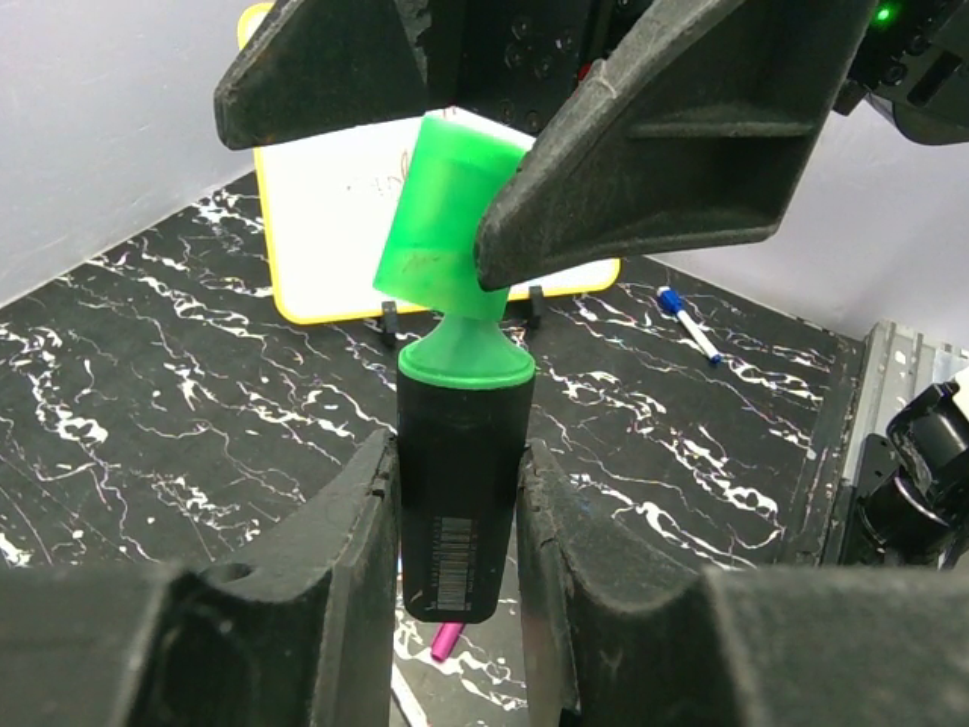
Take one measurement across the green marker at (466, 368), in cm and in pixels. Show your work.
True size ~ 2.6 cm
Opposite edges: (398, 372), (533, 365)
Apparent size = sqrt((533 - 398)**2 + (372 - 365)**2) = 135 px
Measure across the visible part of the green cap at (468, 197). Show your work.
True size ~ 3.1 cm
Opposite edges: (435, 308), (487, 135)
Apparent size = sqrt((487 - 435)**2 + (308 - 135)**2) = 181 px
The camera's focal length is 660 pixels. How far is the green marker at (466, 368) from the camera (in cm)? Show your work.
Distance = focal length * true size / apparent size = 660 * 2.6 / 135 = 12.7 cm
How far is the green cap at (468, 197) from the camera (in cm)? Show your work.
Distance = focal length * true size / apparent size = 660 * 3.1 / 181 = 11.3 cm
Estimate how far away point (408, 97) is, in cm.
17.3
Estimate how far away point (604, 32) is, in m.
0.163
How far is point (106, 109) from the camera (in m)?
0.627
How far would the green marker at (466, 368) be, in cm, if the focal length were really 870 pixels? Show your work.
Distance = focal length * true size / apparent size = 870 * 2.6 / 135 = 16.8 cm
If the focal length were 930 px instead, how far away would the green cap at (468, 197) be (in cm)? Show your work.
Distance = focal length * true size / apparent size = 930 * 3.1 / 181 = 15.9 cm
